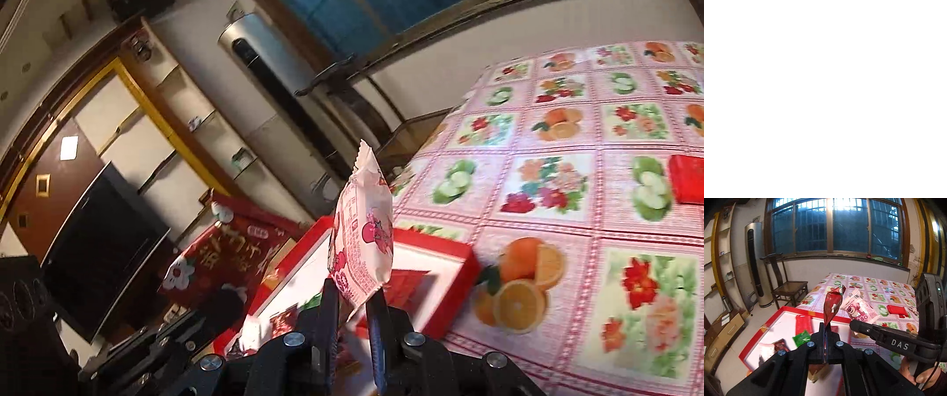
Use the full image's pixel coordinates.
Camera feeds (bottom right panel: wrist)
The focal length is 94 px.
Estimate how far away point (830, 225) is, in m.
1.093
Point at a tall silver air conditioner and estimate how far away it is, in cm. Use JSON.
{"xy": [754, 265], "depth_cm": 116.3}
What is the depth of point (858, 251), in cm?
122.8
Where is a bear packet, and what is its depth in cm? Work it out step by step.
Position in the image: (858, 309)
Endpoints: (851, 319), (867, 303)
Size in pixels = sqrt((867 - 851)**2 + (319 - 303)**2) = 23 px
True size ~ 4.0 cm
Depth = focal length * true size / size in pixels = 94 * 4.0 / 23 = 16.3 cm
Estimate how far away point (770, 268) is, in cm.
153.6
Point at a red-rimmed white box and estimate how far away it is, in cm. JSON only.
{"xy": [789, 309], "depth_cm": 32.7}
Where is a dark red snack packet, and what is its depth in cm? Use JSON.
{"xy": [832, 306], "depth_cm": 11.2}
